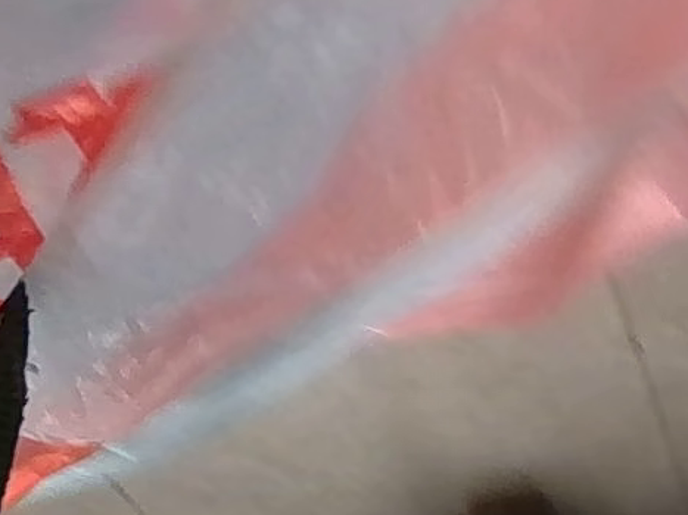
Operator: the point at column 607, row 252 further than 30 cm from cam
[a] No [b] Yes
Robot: b
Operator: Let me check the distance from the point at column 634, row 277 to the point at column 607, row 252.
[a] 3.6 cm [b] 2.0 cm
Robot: b
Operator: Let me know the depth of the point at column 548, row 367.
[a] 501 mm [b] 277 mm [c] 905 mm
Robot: a
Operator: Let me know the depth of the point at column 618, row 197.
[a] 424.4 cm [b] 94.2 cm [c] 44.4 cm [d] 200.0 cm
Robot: c
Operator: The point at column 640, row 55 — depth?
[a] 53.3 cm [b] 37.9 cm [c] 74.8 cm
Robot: b
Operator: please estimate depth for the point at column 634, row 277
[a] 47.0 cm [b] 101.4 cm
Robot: a
